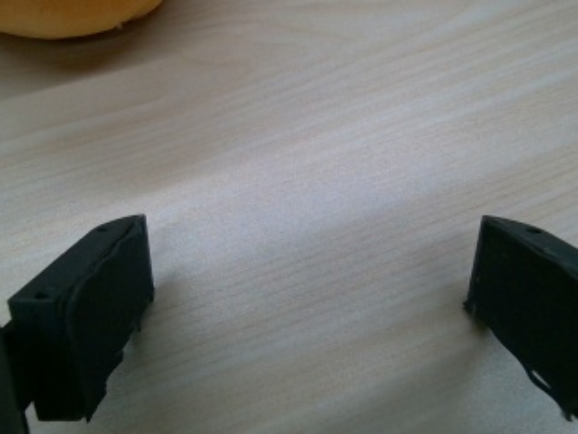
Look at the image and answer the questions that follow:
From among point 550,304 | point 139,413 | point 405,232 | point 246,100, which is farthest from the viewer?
point 246,100

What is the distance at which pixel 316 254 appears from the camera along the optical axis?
4.32 inches

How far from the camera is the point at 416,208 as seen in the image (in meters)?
0.117

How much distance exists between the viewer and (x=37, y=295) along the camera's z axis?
0.199ft

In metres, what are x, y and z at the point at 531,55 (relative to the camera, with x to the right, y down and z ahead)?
(0.090, -0.060, 0.147)

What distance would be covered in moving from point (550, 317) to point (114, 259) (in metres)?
0.080

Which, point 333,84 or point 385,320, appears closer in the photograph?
point 385,320

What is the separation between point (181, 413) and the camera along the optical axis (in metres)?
0.091

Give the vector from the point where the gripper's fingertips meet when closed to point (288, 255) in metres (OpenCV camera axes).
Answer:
(-0.006, 0.003, -0.005)

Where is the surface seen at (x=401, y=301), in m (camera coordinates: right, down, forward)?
(0.030, 0.022, 0.104)

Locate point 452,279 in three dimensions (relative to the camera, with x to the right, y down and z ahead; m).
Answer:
(0.044, 0.017, 0.107)

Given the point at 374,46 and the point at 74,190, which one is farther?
the point at 374,46

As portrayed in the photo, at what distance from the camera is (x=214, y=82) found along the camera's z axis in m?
0.138

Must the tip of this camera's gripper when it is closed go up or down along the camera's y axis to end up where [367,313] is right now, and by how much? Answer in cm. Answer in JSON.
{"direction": "down", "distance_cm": 1.8}

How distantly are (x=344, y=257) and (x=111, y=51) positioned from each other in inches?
4.54

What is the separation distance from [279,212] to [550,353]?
0.071 meters

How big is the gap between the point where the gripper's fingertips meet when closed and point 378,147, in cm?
3.9

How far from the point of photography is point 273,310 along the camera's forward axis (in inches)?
4.03

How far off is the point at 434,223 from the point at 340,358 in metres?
0.048

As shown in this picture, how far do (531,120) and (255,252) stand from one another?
102 millimetres

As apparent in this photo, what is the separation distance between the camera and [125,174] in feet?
0.393

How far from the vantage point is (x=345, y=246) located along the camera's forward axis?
0.111 metres

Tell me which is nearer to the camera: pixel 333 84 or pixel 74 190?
pixel 74 190

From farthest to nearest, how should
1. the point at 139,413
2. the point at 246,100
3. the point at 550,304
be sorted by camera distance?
the point at 246,100 > the point at 139,413 > the point at 550,304

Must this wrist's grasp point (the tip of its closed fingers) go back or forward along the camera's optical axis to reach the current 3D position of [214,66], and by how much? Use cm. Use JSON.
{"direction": "forward", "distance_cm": 2.8}

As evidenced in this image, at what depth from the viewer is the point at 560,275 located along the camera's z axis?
68mm

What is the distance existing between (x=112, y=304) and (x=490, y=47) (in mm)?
154
